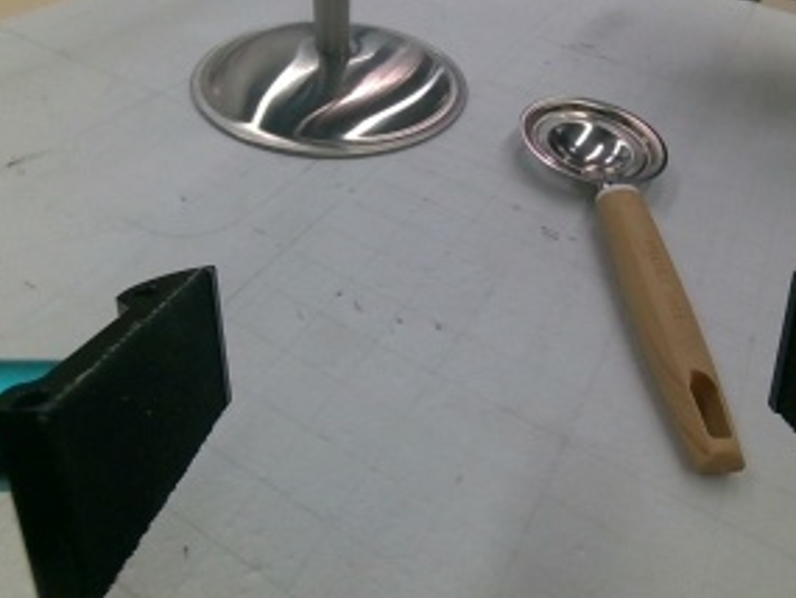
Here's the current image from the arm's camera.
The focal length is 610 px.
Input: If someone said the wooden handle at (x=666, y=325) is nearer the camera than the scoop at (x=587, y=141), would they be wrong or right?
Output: Right
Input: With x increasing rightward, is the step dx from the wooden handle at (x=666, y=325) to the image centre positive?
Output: No
